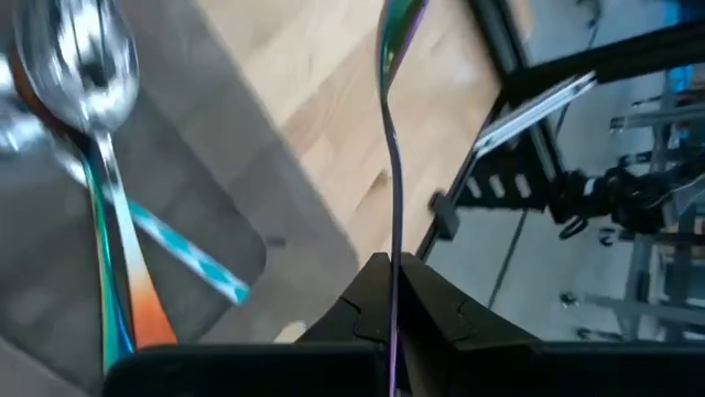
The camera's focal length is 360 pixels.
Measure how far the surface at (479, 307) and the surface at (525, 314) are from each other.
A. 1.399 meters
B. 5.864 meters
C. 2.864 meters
C
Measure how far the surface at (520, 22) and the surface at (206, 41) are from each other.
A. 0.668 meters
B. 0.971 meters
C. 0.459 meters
C
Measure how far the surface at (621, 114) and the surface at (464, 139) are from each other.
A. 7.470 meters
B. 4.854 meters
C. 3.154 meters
B
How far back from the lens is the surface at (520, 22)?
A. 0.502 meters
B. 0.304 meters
A
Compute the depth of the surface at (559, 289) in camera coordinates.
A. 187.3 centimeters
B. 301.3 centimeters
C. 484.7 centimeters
B
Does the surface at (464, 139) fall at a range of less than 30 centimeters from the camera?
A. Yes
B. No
B
